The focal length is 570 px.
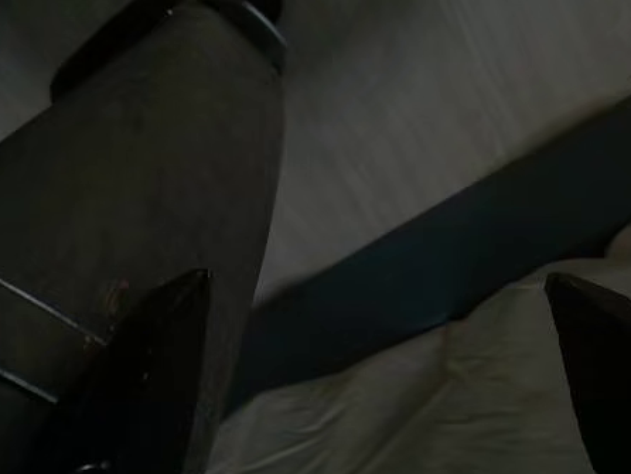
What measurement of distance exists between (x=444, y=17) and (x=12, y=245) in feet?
1.726

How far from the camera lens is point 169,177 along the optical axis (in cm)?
14.0

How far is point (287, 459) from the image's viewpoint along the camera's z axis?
46.1 cm

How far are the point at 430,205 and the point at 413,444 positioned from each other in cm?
29.4

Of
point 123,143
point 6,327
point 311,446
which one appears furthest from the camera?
point 311,446

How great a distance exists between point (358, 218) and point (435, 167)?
9.9 centimetres

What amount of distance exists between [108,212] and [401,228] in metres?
0.575

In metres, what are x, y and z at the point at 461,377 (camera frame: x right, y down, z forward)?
(0.114, 0.109, 0.448)

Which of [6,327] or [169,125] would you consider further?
[169,125]

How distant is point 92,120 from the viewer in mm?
140

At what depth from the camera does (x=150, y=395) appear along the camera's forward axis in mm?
79

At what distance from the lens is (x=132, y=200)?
0.128 m

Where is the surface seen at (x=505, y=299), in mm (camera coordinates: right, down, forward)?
(173, 56, 518)

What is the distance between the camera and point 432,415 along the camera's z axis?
0.426 meters

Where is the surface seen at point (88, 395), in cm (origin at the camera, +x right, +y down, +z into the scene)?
(-2.9, 2.0, 7.5)

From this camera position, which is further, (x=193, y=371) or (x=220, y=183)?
(x=220, y=183)

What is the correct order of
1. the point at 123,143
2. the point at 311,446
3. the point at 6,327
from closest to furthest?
the point at 6,327 < the point at 123,143 < the point at 311,446

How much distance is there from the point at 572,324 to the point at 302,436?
403 millimetres

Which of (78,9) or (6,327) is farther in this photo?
(78,9)

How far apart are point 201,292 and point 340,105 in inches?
19.93

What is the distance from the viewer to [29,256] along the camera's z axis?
10.6 centimetres

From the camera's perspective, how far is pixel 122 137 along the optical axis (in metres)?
0.138

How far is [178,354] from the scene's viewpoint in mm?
92
